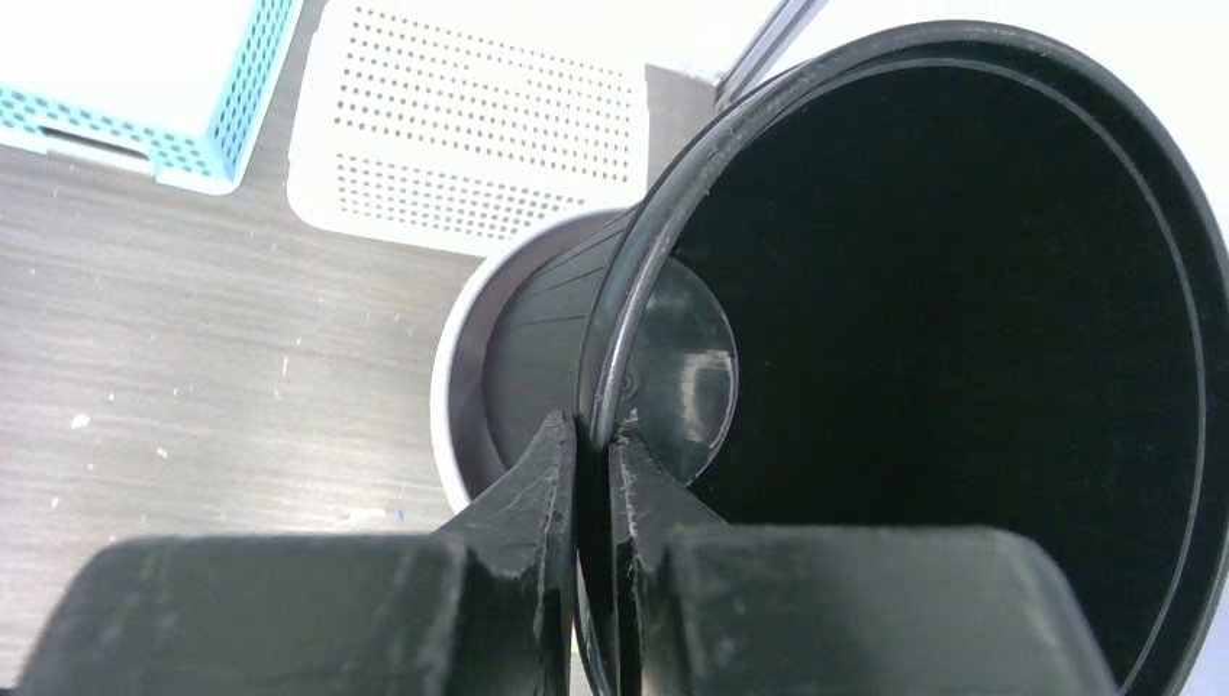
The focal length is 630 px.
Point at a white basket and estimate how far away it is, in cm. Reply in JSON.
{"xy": [471, 131], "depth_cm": 54.1}
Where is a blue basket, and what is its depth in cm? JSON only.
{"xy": [142, 97], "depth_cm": 48.5}
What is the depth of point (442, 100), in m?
0.539
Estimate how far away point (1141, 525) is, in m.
0.180
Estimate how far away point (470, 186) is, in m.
0.551
